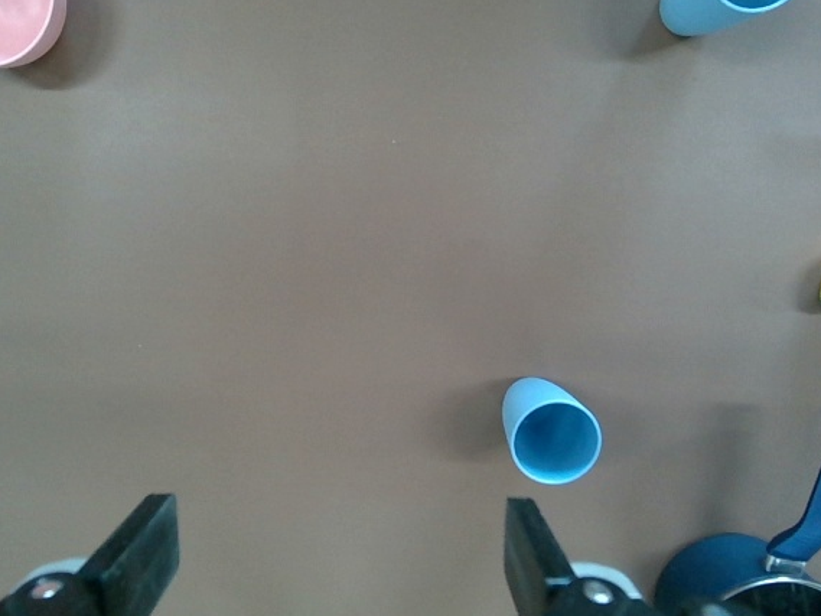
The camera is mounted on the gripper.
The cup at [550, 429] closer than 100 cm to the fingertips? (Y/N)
Y
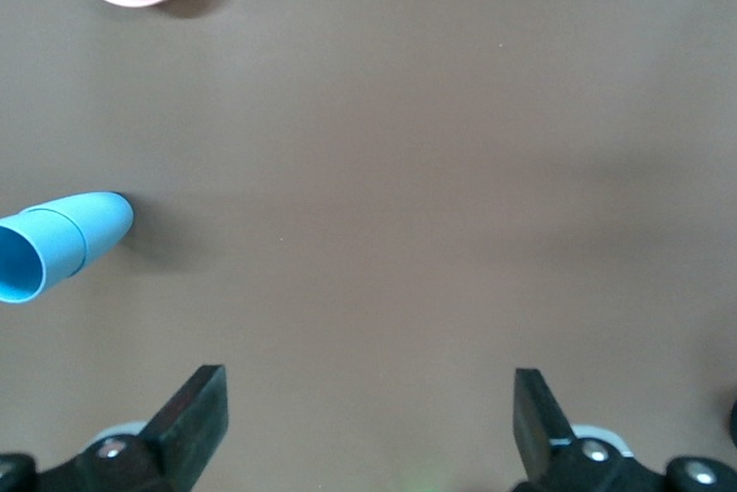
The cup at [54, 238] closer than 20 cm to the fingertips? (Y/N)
N
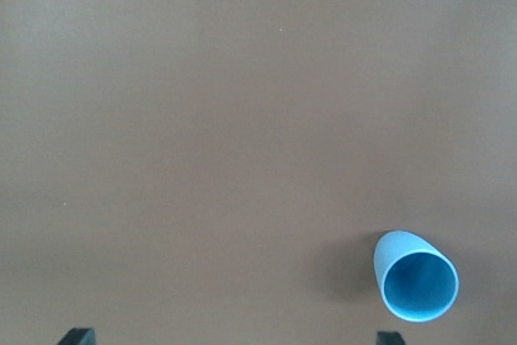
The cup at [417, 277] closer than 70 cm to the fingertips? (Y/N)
Y
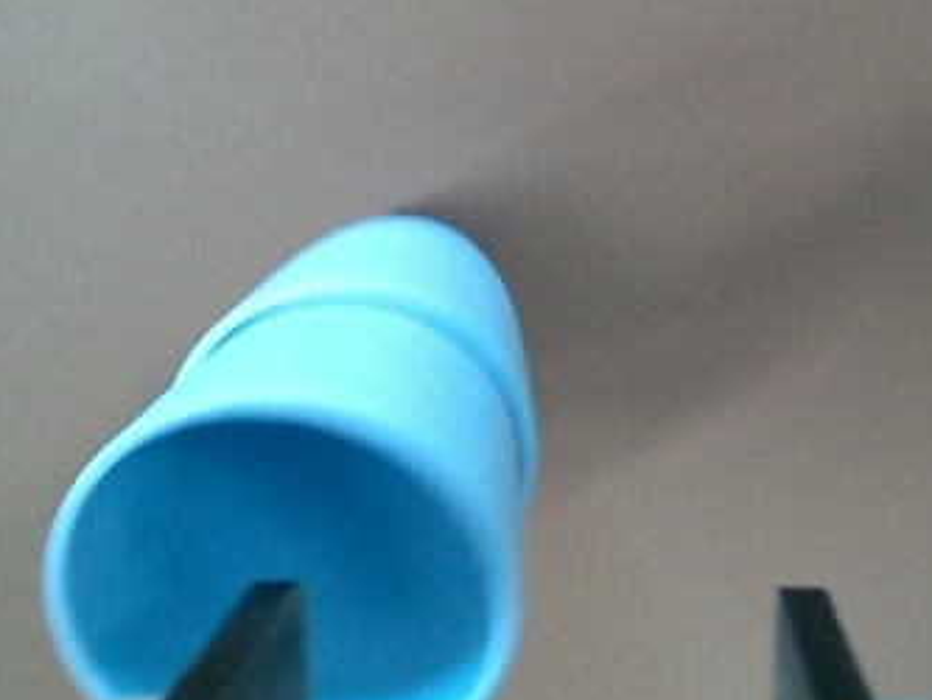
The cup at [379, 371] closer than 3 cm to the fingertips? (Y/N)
N
